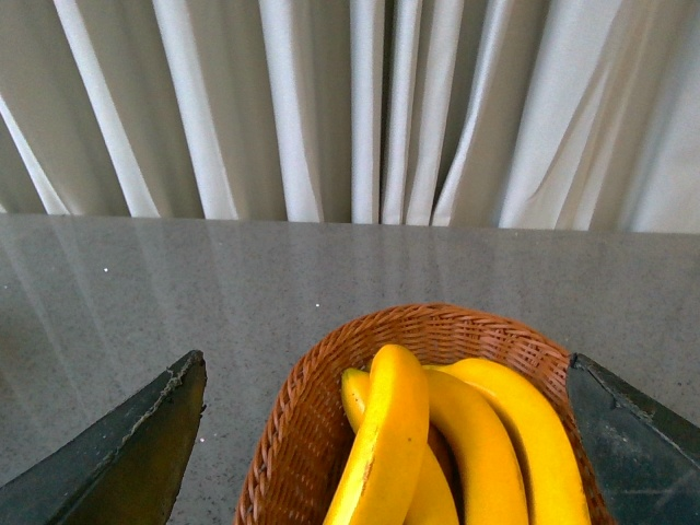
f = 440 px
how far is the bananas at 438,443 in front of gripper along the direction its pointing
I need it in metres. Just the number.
0.131

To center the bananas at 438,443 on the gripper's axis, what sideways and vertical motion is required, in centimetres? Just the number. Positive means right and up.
[5.5, -19.6]

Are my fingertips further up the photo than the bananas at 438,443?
yes

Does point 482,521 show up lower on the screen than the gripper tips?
yes

